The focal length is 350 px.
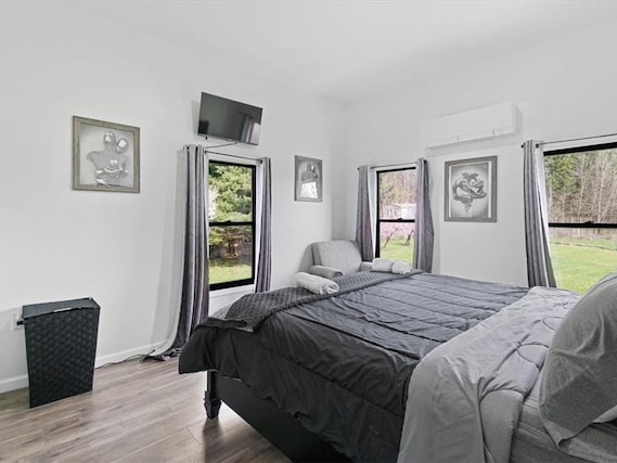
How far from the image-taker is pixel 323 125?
479 centimetres

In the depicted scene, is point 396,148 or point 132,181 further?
point 396,148

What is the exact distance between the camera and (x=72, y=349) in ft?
8.21

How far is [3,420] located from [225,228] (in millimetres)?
2291

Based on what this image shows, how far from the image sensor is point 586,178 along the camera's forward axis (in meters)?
3.15

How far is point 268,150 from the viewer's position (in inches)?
163

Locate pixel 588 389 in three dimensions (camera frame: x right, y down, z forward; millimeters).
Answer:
(763, 432, 945)

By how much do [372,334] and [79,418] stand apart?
1.98m

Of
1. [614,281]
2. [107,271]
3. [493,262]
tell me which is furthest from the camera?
[493,262]

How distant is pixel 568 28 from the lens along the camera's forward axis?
307cm

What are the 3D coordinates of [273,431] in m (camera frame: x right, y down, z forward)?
(-0.18, 1.02, 1.79)

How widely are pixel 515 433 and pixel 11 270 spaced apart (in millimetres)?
3206

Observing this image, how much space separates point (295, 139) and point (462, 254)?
2428 mm

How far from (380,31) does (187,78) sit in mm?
1888

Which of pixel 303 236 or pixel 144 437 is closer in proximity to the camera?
pixel 144 437

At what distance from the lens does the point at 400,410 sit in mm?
1233

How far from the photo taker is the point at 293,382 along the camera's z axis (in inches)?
64.6

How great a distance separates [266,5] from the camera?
2.73 metres

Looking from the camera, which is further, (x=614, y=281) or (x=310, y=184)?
(x=310, y=184)

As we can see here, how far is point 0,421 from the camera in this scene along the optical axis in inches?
86.2

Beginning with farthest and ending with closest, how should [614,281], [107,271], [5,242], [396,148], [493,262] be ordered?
[396,148]
[493,262]
[107,271]
[5,242]
[614,281]

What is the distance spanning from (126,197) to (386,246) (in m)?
3.15

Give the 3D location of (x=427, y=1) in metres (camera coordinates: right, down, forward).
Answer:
(0.91, -1.76, 2.66)
